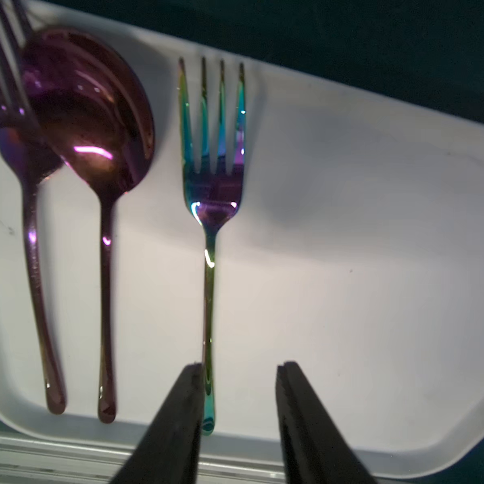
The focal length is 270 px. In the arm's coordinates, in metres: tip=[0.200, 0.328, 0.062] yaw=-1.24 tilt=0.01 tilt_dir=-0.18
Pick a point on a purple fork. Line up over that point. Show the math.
Purple fork: at (31, 235)
Going straight down, the gripper lands at: (243, 296)
Offset right in the image ≈ -0.094 m
Offset up in the image ≈ 0.033 m
Image right, in the arm's axes = (cos(yaw), sin(yaw)) = (cos(-1.24), sin(-1.24)) = (0.325, -0.946)
Image up, in the arm's axes = (-sin(yaw), cos(yaw)) = (0.946, 0.325)
Move = offset right · image right + offset up · image up = -0.094 · (0.325, -0.946) + 0.033 · (0.946, 0.325) = (0.001, 0.100) m
Target = tip + move = (0.200, 0.328) + (0.001, 0.100) = (0.201, 0.428) m
Distance to move = √(0.001² + 0.100²) = 0.100 m
Lined up to begin with (within 0.02 m)? 0.100 ≥ 0.02, so no
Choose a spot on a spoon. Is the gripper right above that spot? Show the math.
Spoon: at (87, 113)
Going straight down, the gripper lands at: (243, 296)
Offset right in the image ≈ -0.053 m
Offset up in the image ≈ 0.080 m
Image right, in the arm's axes = (cos(yaw), sin(yaw)) = (cos(-1.24), sin(-1.24)) = (0.325, -0.946)
Image up, in the arm's axes = (-sin(yaw), cos(yaw)) = (0.946, 0.325)
Move = offset right · image right + offset up · image up = -0.053 · (0.325, -0.946) + 0.080 · (0.946, 0.325) = (0.058, 0.076) m
Target = tip + move = (0.200, 0.328) + (0.058, 0.076) = (0.258, 0.404) m
Distance to move = √(0.058² + 0.076²) = 0.096 m
Lined up (within 0.02 m)? 0.096 ≥ 0.02, so no
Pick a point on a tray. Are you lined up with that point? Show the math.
Tray: at (392, 251)
Going straight down, the gripper lands at: (243, 296)
Offset right in the image ≈ 0.070 m
Offset up in the image ≈ 0.025 m
Image right, in the arm's axes = (cos(yaw), sin(yaw)) = (cos(-1.24), sin(-1.24)) = (0.325, -0.946)
Image up, in the arm's axes = (-sin(yaw), cos(yaw)) = (0.946, 0.325)
Move = offset right · image right + offset up · image up = 0.070 · (0.325, -0.946) + 0.025 · (0.946, 0.325) = (0.046, -0.058) m
Target = tip + move = (0.200, 0.328) + (0.046, -0.058) = (0.246, 0.270) m
Distance to move = √(0.046² + (-0.058)²) = 0.074 m
Lined up (within 0.02 m)? 0.074 ≥ 0.02, so no
